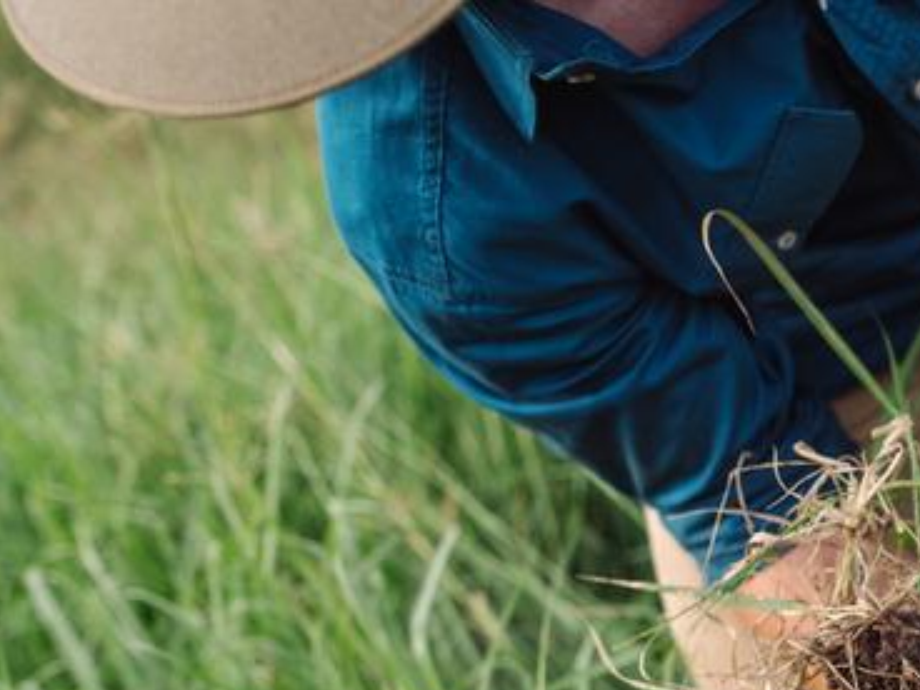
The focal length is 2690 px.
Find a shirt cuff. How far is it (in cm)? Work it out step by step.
Location: (761, 491)
Opposite edges: (691, 553), (838, 423)
Size in the image = sqrt((838 - 691)**2 + (553 - 423)**2) = 196 px
Real size ~ 11.3 cm
Distance from the camera = focal length * real size / size in the image = 2690 * 11.3 / 196 = 155.1 cm
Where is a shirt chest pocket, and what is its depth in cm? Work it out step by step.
Location: (791, 188)
Opposite edges: (731, 283), (843, 111)
Size in the image = sqrt((843 - 731)**2 + (283 - 111)**2) = 205 px
Real size ~ 11.4 cm
Distance from the camera = focal length * real size / size in the image = 2690 * 11.4 / 205 = 149.6 cm
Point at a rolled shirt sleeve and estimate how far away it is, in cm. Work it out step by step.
Location: (646, 401)
Opposite edges: (391, 286), (816, 476)
Size in the image = sqrt((816 - 391)**2 + (476 - 286)**2) = 466 px
Real size ~ 26.1 cm
Distance from the camera = focal length * real size / size in the image = 2690 * 26.1 / 466 = 150.7 cm
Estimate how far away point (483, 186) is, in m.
1.425
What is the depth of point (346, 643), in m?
1.841
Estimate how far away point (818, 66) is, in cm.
150.5
